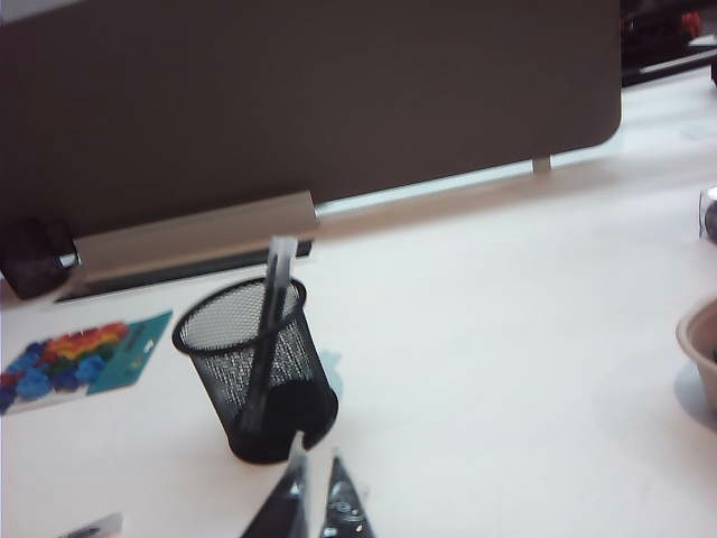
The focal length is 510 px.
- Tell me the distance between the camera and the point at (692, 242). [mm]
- 465 mm or so.
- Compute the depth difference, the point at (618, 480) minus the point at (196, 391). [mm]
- Estimated -166 mm.
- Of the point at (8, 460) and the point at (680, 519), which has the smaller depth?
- The point at (680, 519) sits closer.
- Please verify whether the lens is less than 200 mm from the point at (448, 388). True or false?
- False
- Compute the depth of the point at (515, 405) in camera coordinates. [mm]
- About 342 mm from the camera.
